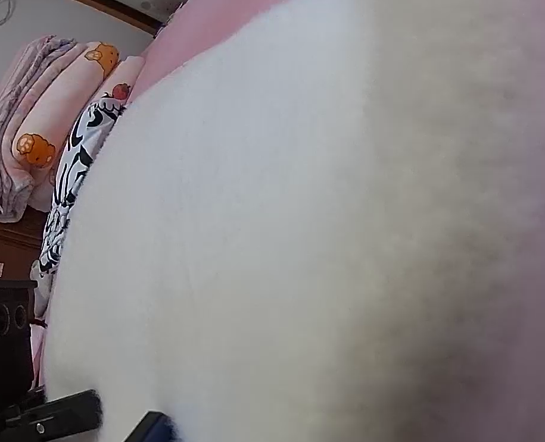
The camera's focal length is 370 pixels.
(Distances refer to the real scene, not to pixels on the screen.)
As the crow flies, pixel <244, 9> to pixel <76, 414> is 0.423 m.
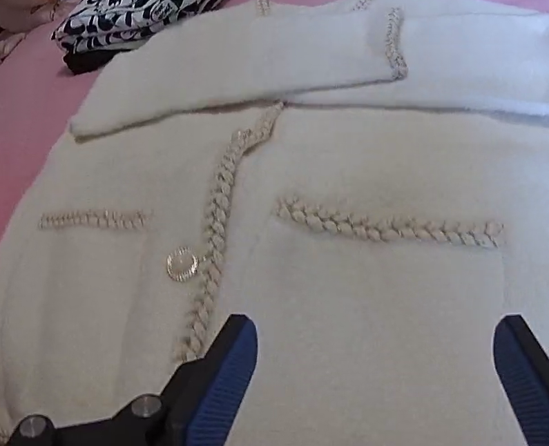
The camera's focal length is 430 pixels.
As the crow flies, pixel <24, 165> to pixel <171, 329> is 0.390 m.
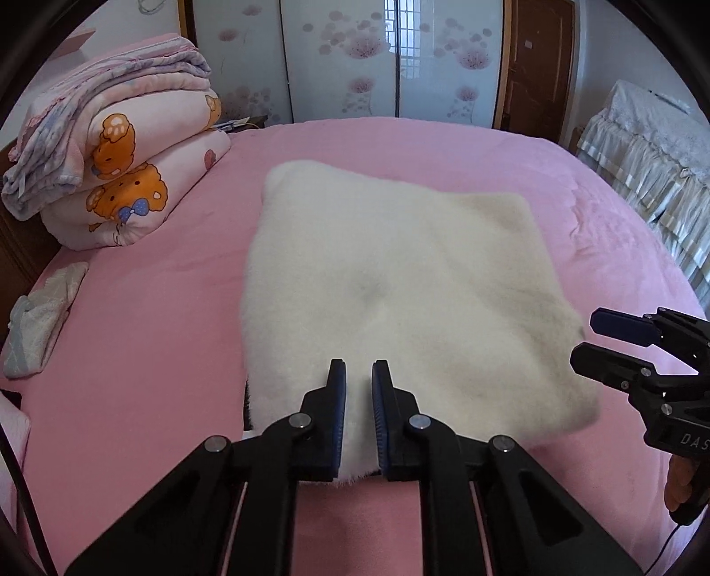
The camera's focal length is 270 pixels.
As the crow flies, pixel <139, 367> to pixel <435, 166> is 0.759 m.
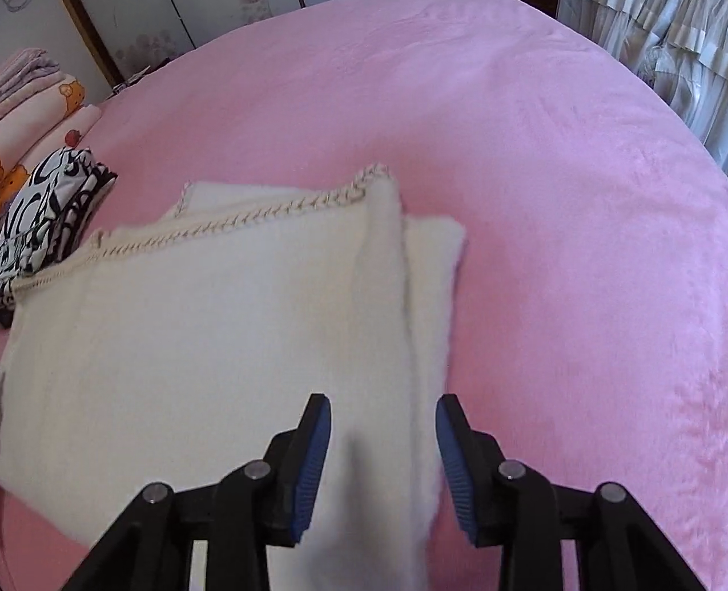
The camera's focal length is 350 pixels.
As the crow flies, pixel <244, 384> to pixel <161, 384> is 0.072 m.
